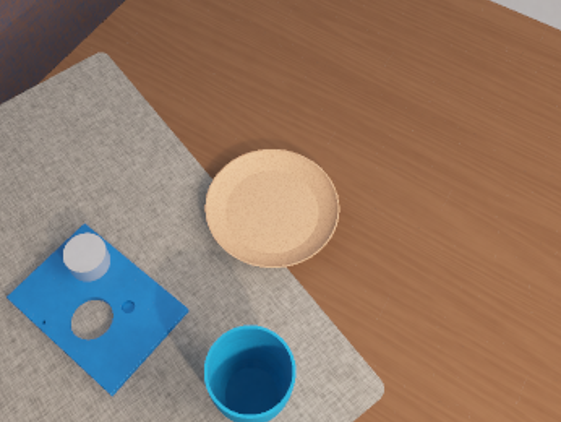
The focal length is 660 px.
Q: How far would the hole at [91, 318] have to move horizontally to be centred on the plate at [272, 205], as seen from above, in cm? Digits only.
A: 24.5
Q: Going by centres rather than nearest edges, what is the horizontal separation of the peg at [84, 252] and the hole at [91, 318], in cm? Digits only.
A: 6.8
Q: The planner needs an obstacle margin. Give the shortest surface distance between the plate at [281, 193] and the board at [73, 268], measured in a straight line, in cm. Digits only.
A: 7.8
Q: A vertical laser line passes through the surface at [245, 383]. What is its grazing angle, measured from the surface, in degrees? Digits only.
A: 90
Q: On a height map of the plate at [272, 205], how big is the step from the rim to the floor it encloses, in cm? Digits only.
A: 1.3
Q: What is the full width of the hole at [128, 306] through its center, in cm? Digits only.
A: 1.5
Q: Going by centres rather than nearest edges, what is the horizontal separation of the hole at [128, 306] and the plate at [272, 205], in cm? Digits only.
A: 20.5
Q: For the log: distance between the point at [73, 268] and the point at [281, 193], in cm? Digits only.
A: 26.2
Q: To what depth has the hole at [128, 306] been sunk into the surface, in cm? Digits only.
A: 0.7
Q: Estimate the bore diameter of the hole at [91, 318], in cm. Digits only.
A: 4.9
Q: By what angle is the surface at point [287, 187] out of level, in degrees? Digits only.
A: 0
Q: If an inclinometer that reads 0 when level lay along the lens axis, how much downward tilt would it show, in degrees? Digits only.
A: 62
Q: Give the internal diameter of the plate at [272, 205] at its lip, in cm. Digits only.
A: 15.8
